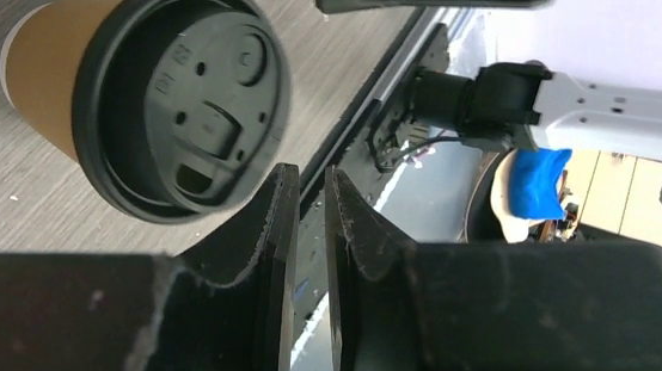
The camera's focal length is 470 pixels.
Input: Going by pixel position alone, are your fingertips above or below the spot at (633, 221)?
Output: above
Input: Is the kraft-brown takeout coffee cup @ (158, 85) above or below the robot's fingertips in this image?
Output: above
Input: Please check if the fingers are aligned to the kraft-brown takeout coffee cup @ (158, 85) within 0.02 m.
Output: nope
